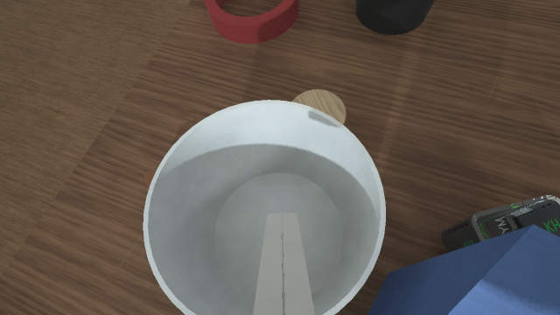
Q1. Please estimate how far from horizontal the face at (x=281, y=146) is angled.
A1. About 83°

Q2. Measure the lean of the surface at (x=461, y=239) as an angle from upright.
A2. About 0°

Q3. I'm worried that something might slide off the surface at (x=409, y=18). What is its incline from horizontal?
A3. About 84°

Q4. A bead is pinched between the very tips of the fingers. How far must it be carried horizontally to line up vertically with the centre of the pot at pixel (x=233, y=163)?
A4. About 2cm

